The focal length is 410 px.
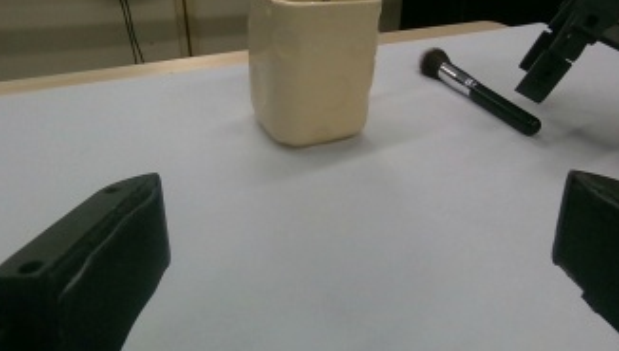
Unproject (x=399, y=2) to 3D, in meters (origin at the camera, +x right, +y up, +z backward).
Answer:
(0.426, 0.815, -1.900)

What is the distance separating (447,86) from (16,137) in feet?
1.294

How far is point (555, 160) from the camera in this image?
320 millimetres

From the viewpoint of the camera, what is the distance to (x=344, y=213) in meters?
0.260

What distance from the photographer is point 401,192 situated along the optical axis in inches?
10.97

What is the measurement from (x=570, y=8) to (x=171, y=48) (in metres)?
1.385

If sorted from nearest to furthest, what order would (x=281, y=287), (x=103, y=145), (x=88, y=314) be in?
1. (x=88, y=314)
2. (x=281, y=287)
3. (x=103, y=145)

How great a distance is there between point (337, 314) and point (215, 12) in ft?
4.930

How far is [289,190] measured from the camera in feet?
0.903

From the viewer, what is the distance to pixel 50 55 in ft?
4.201

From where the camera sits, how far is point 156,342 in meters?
0.184

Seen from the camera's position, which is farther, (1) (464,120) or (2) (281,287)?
(1) (464,120)

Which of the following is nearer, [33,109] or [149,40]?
[33,109]

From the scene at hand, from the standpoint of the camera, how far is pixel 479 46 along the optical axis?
0.546 m

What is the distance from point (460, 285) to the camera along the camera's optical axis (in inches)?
8.48

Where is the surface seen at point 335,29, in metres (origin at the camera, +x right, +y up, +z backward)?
(0.017, 0.096, -0.267)

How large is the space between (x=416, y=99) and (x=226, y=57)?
0.837ft

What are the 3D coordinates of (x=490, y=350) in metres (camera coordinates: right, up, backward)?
(0.082, -0.079, -0.186)

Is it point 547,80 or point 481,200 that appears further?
point 547,80

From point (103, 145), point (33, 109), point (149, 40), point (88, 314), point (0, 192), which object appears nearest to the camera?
point (88, 314)

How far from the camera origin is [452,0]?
1464mm

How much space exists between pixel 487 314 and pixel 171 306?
0.153m

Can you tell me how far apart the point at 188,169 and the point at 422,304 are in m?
0.178
